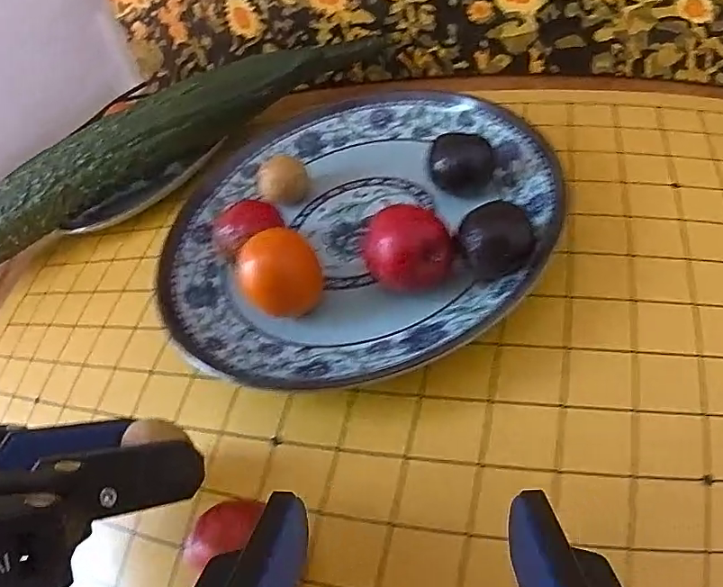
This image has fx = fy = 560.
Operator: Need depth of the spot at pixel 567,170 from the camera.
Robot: about 235 millimeters
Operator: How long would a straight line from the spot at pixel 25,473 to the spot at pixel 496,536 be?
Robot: about 127 millimeters
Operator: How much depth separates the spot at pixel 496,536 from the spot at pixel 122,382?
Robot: about 83 millimeters
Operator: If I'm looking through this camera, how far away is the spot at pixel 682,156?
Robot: about 223 millimeters
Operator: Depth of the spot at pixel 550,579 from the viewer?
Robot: about 78 millimeters
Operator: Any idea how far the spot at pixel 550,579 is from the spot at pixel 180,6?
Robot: about 386 millimeters
